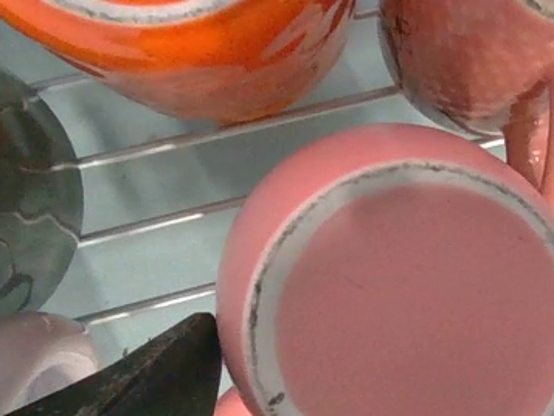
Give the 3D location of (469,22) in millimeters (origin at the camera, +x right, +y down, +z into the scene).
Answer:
(41, -39, 139)

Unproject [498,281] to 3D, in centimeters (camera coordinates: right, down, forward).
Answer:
(3.9, 1.3, 11.2)

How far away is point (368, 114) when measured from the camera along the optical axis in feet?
0.833

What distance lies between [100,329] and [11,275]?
0.277ft

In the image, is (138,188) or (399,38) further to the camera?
(138,188)

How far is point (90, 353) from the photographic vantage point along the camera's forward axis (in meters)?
0.195

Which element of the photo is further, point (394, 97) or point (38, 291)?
point (394, 97)

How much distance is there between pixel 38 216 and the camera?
0.185 m

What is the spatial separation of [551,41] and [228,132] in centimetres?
14.3

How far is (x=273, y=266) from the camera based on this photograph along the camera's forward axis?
0.112 m

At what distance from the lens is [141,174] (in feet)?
0.853

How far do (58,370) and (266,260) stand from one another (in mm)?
100

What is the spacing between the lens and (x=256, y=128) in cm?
25.5

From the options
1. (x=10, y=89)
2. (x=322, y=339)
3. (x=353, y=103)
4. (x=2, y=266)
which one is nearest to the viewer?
(x=322, y=339)

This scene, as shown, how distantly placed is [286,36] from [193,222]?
130 mm

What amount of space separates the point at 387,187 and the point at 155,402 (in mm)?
51

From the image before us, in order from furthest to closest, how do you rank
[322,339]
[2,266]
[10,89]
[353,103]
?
[353,103] > [10,89] > [2,266] > [322,339]

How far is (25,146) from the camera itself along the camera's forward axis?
0.185m

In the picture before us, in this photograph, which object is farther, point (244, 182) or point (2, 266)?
point (244, 182)

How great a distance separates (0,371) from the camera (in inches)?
6.04

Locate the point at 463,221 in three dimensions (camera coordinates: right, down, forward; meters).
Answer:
(0.032, 0.002, 0.112)

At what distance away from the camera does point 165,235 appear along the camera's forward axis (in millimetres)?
260

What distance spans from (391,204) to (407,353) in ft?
0.085
